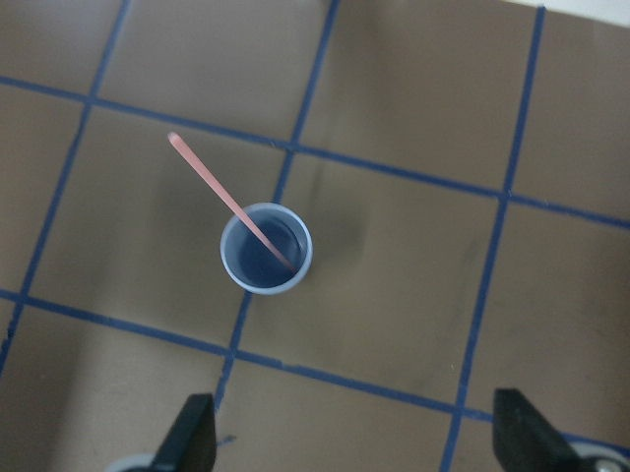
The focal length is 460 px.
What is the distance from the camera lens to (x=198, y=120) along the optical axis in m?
0.52

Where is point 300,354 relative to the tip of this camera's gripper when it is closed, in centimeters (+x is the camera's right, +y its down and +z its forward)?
(-2.9, 6.8, 32.6)

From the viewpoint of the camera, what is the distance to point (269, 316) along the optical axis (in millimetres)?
492

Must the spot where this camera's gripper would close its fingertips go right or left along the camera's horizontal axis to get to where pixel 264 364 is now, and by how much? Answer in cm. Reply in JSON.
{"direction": "left", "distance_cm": 6.8}

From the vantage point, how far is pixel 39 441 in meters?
0.48

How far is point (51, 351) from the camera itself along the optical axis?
0.49m

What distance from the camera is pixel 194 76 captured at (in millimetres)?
531

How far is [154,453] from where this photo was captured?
477 mm

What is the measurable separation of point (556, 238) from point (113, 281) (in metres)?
0.48

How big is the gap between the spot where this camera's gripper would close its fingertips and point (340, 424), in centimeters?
34.4

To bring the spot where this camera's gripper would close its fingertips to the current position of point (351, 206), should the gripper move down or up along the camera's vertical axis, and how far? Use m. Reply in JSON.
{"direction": "up", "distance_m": 0.090}

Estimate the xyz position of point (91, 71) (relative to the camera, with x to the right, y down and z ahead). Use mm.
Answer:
(-265, -194, 536)

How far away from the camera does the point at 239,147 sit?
0.52m

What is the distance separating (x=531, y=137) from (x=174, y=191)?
403 mm

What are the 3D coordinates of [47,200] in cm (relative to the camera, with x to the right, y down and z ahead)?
(-30.4, -4.1, 51.6)

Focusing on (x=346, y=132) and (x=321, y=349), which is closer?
(x=321, y=349)

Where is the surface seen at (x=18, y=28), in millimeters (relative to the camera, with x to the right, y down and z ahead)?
(-359, -251, 546)

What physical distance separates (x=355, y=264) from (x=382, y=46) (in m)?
0.25

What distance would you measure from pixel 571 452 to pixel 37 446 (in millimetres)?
541

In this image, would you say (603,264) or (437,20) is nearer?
(603,264)

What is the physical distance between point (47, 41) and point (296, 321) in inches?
17.46

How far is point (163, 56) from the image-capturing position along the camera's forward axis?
53.6cm

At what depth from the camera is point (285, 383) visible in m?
0.48

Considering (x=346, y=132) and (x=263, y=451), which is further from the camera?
(x=346, y=132)

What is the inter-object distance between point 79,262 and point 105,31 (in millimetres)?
274
